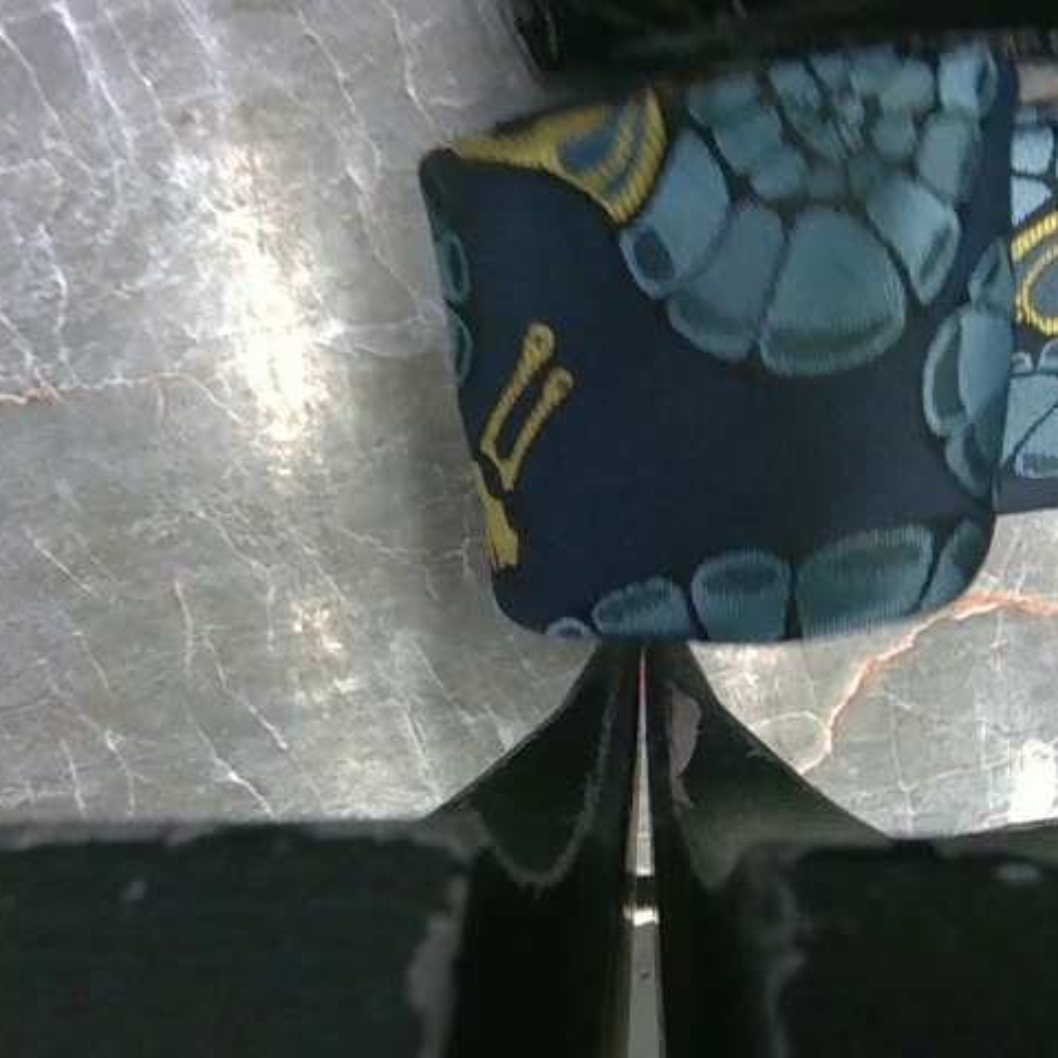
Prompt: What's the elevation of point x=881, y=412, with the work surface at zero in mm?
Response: 56

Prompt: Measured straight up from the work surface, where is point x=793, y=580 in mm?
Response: 57

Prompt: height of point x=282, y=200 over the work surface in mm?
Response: 0

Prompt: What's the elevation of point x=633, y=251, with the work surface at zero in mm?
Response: 46

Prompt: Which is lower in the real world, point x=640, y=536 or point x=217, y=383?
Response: point x=217, y=383

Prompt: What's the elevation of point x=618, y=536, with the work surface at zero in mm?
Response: 48

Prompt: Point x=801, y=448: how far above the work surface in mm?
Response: 55

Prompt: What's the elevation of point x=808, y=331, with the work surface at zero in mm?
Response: 53

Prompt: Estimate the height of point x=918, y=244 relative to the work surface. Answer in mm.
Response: 54

